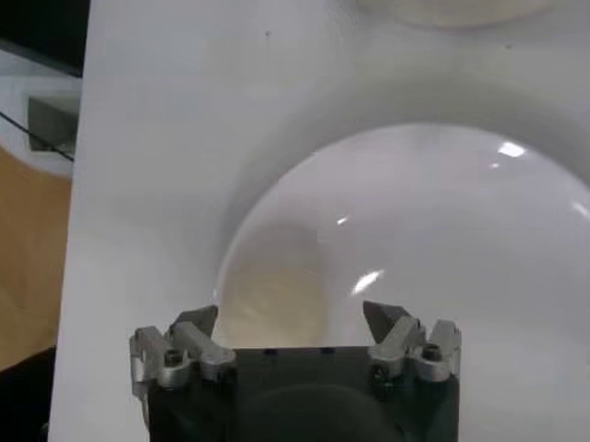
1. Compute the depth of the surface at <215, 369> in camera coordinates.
The depth is 143 mm.
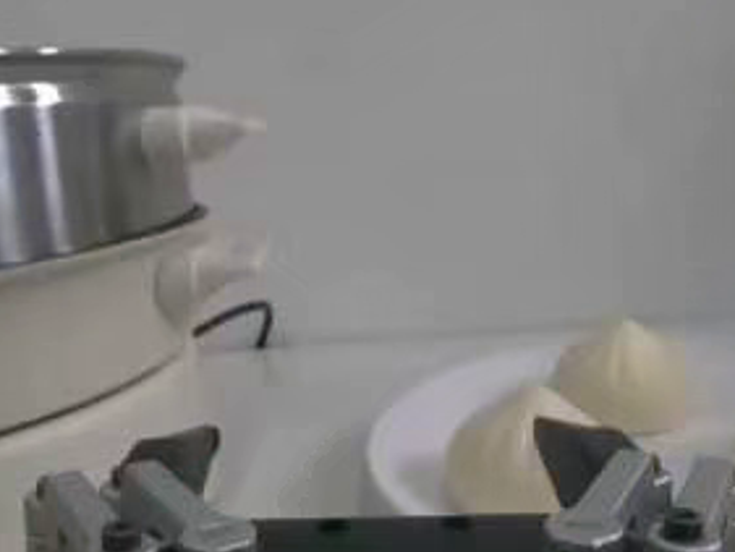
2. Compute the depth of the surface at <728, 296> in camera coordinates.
The depth is 689 mm.
